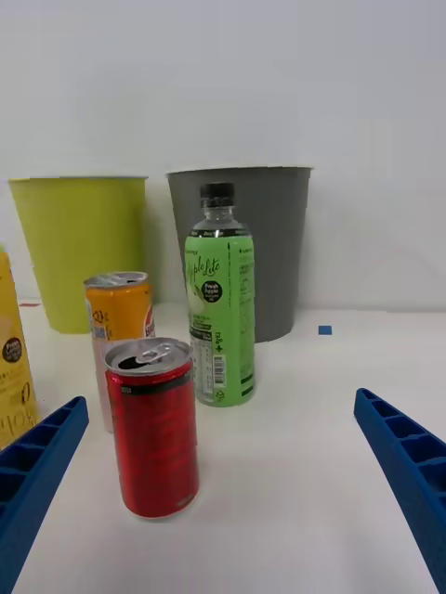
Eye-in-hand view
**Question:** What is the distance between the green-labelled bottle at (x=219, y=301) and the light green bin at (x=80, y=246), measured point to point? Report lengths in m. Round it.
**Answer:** approximately 0.29 m

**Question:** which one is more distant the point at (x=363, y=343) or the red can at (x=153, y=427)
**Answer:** the point at (x=363, y=343)

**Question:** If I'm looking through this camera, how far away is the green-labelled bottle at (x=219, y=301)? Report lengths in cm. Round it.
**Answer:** approximately 32 cm

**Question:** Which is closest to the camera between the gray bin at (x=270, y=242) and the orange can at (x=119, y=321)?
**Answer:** the orange can

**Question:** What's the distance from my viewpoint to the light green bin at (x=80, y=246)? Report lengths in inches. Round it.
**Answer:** approximately 20 in

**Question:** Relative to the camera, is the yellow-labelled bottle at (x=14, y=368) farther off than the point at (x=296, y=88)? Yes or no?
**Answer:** no

